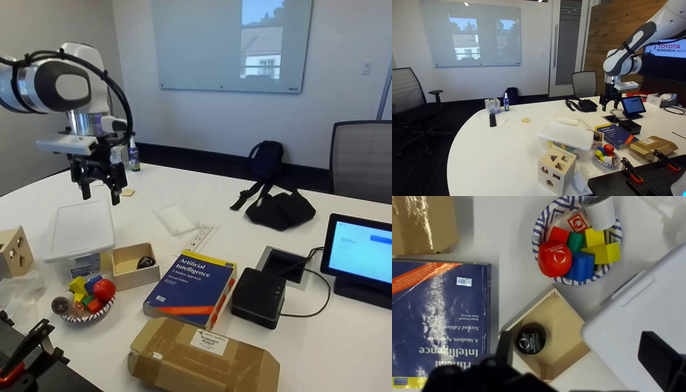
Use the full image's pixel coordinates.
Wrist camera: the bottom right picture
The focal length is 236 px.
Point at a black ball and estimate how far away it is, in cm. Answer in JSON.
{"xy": [531, 339], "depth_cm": 41.3}
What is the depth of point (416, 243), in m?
0.38
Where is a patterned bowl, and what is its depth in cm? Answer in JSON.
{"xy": [539, 235], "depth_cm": 40.0}
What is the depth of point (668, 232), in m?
0.43
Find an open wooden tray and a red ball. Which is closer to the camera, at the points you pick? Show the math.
Open wooden tray: pixel (565, 325), depth ≈ 46.5 cm
Red ball: pixel (555, 259), depth ≈ 36.8 cm
Depths: 36.8 < 46.5
Closer to the camera: red ball
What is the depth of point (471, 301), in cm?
41.7
